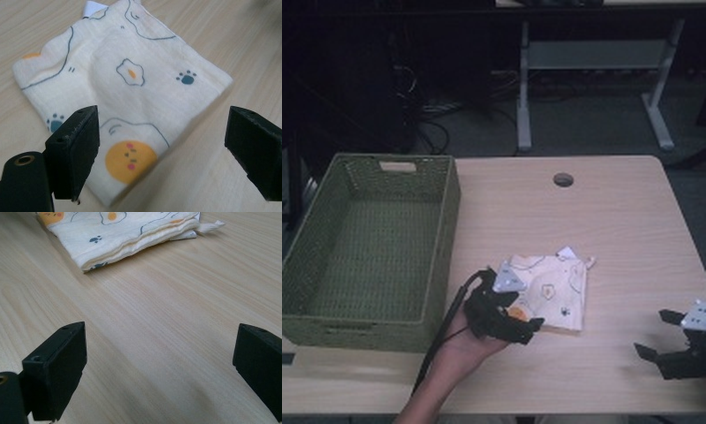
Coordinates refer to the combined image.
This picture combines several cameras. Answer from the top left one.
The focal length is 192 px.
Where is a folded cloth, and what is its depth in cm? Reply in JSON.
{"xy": [122, 88], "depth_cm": 16.4}
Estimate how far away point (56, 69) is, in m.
0.165
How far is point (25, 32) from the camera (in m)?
0.204
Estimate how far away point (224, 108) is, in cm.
17.8
